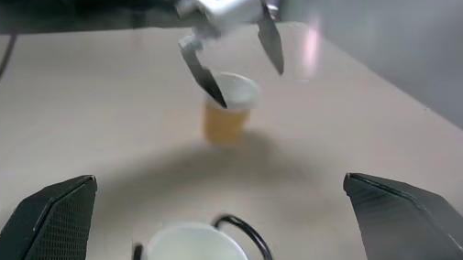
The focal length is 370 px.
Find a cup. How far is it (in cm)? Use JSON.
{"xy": [223, 123], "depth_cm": 48.4}
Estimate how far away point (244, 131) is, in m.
0.541
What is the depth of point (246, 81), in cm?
49.1
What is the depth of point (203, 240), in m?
0.246
